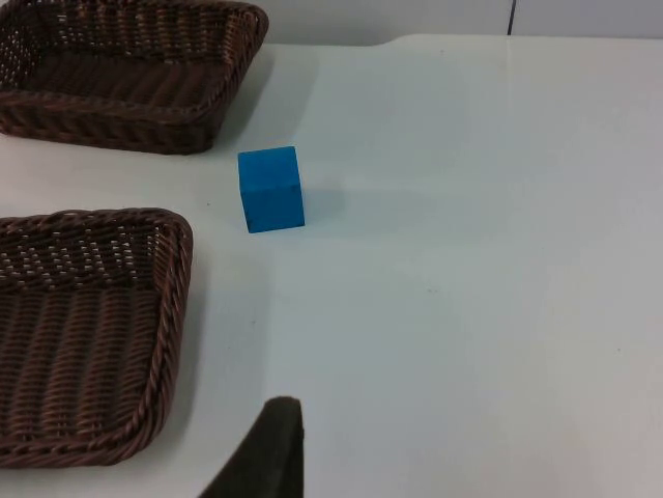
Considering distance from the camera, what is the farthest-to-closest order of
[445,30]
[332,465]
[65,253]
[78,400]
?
[445,30] > [65,253] > [78,400] > [332,465]

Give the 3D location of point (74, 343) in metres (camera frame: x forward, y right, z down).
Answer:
(0.459, -0.184, 0.056)

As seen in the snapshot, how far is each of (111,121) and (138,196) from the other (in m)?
0.069

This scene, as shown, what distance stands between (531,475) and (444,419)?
0.202 feet

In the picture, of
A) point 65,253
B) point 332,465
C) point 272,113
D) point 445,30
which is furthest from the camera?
point 445,30

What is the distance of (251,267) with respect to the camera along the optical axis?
20.16 inches

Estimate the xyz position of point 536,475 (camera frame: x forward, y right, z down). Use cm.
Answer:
(39.0, 12.6, 12.8)

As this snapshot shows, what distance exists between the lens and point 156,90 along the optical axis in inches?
25.63

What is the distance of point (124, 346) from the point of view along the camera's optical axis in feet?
1.487

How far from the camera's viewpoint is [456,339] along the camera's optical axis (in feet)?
1.498

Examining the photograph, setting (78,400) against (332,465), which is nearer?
(332,465)

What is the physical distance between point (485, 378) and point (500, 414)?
0.092ft

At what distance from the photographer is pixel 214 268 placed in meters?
0.513

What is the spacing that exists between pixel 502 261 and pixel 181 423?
27.2cm

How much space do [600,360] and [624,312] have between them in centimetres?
4.9

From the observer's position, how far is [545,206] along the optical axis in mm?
539

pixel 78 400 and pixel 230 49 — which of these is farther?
pixel 230 49

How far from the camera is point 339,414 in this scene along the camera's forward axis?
1.389 feet

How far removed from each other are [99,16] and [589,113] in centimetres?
51.6

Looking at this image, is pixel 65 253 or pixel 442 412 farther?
pixel 65 253

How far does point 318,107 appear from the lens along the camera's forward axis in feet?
2.123

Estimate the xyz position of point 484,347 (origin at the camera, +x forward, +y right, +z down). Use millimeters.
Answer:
(452, 110, 57)

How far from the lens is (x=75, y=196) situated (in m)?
0.577
